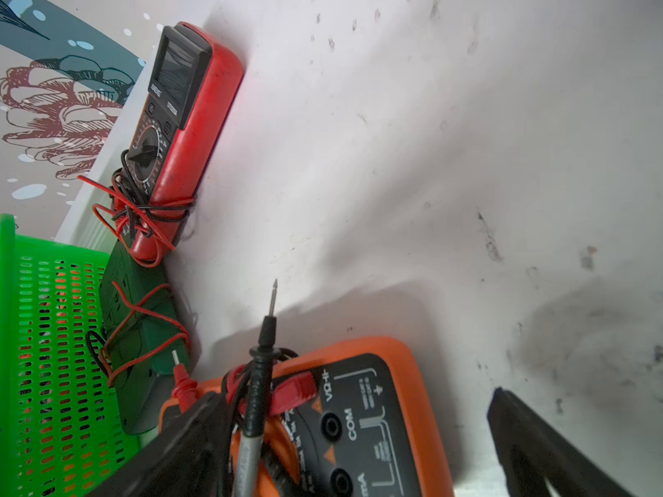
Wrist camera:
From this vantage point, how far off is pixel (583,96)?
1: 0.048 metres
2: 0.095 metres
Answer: 2
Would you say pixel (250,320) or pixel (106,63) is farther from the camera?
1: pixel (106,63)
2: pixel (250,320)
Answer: 1
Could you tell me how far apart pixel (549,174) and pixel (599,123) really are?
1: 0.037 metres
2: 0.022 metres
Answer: 2
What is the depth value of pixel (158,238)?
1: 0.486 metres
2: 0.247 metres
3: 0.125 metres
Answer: 2
